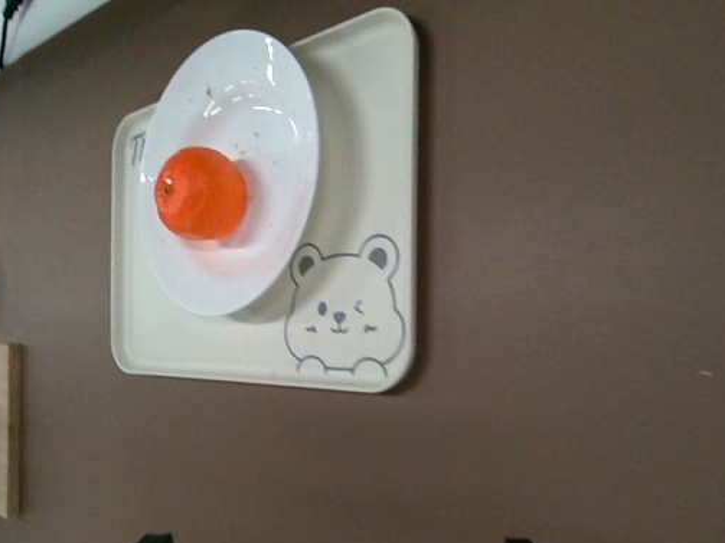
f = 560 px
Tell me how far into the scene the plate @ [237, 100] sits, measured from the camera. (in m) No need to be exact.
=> 0.48m.
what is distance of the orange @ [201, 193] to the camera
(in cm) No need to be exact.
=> 42cm.
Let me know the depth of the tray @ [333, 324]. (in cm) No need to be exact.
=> 42cm.
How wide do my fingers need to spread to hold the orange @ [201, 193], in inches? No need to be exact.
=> 3in.
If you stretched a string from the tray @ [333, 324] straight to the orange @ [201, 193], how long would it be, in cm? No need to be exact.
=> 14cm.
